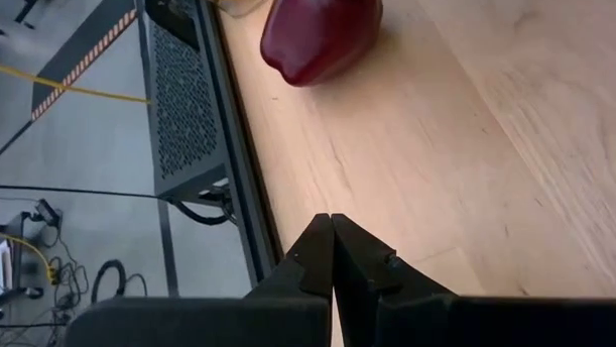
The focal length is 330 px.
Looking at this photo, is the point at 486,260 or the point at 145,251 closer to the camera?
the point at 486,260

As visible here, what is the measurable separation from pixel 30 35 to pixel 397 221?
4.318 metres

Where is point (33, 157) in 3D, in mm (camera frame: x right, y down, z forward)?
(-2173, -124, 2537)

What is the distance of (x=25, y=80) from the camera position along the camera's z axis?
299.2 centimetres

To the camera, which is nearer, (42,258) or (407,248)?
(407,248)

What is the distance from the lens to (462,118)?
0.633 ft

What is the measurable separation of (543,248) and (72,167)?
2.665 m

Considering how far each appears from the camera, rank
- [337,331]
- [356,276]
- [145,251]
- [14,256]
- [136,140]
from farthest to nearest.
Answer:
[14,256] > [136,140] > [145,251] > [337,331] > [356,276]

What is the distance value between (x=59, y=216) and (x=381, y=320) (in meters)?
2.694

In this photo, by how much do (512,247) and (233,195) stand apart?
0.181 metres

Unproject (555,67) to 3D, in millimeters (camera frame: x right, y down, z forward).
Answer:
(132, -57, 175)

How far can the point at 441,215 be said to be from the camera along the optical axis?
188 millimetres

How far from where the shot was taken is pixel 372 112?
224 mm

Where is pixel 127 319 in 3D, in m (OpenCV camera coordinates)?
(-0.019, 0.015, 0.034)

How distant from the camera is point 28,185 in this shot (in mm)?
2487

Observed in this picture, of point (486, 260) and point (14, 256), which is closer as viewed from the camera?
point (486, 260)

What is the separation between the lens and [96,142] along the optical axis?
2.087 meters

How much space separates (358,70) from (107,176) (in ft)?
6.911

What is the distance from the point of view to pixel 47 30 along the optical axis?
9.694 feet

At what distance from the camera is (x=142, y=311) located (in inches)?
1.34

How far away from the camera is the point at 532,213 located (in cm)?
16.6

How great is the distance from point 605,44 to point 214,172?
65.2 centimetres

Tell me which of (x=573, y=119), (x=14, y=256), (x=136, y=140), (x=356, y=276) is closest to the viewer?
(x=356, y=276)
